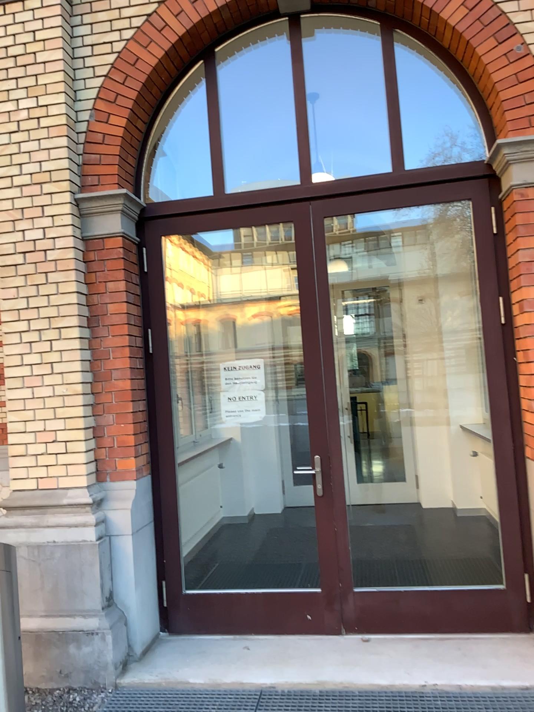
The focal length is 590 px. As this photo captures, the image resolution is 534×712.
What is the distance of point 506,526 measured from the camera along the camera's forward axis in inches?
137

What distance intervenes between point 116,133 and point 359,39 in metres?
1.85

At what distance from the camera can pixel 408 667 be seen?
3.21 metres

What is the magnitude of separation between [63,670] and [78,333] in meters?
1.91

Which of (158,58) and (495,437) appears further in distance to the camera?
(158,58)

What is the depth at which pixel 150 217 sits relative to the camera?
394cm

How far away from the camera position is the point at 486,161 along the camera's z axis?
3.64m

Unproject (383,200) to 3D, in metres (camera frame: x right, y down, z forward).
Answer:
(0.74, -0.93, 3.71)

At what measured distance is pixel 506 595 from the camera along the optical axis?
3510 mm

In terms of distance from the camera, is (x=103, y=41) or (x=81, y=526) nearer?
(x=81, y=526)

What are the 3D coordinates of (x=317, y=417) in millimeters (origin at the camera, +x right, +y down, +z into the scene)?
(323, 434, 3709)

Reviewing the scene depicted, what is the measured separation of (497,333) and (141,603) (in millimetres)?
2730

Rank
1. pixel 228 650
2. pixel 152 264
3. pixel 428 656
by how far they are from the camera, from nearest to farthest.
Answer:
1. pixel 428 656
2. pixel 228 650
3. pixel 152 264

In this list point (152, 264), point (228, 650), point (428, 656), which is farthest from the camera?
point (152, 264)

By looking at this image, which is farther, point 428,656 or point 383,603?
point 383,603

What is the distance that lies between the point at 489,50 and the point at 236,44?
5.46ft

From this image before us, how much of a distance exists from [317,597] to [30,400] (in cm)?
216

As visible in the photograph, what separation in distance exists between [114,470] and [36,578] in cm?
73

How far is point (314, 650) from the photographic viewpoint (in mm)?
3500

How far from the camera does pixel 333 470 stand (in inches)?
146

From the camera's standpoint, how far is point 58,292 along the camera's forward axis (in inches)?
143

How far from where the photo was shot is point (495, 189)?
143 inches

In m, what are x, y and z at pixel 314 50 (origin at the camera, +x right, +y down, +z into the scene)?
(0.36, -2.21, 4.36)
